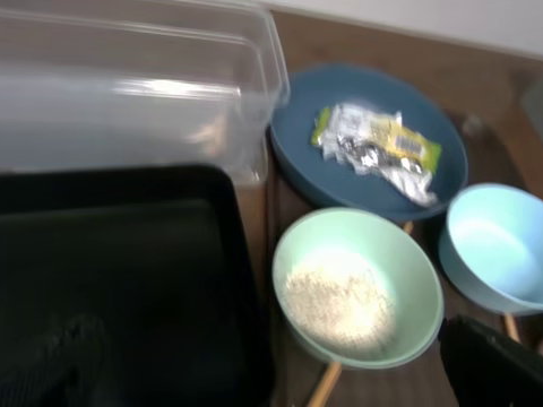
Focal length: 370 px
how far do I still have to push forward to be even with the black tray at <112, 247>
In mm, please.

168 mm

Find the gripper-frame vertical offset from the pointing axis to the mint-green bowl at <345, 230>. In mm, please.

78 mm down

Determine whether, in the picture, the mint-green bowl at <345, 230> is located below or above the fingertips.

Above

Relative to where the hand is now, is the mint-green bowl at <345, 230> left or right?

Right

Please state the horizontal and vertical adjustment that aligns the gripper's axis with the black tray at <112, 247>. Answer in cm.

12.3 cm left / 8.2 cm down

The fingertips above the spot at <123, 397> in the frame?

Yes

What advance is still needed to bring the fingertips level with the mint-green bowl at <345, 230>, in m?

0.188 m

